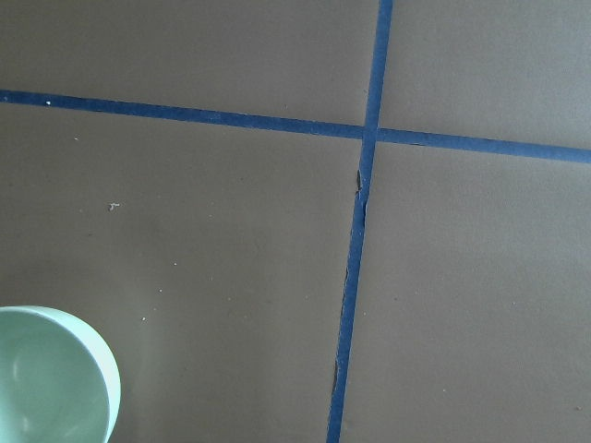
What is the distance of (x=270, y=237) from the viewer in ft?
1.091

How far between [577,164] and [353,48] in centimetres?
19.0

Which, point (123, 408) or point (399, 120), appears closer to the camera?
point (399, 120)

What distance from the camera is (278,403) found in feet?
1.113

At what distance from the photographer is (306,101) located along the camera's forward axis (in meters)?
0.326

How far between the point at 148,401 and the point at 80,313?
0.090 m

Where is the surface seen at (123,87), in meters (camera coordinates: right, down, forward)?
(-0.134, -0.103, 0.330)

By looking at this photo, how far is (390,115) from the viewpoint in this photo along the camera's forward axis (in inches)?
12.75

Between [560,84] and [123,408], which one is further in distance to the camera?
[123,408]

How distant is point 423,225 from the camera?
1.074 ft

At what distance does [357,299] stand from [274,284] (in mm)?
66

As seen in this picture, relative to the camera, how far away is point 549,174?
32.2cm

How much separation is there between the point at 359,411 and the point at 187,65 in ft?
0.988

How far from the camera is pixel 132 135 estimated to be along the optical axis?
33.2 centimetres

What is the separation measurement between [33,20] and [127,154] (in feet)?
0.417

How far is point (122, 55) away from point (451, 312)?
32.2 cm

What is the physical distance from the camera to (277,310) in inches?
13.20

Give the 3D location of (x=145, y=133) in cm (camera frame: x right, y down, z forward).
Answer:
(-11.7, -6.7, 33.2)

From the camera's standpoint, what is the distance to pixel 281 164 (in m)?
0.329

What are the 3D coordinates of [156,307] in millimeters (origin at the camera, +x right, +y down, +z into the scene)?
(-111, 70, 339)
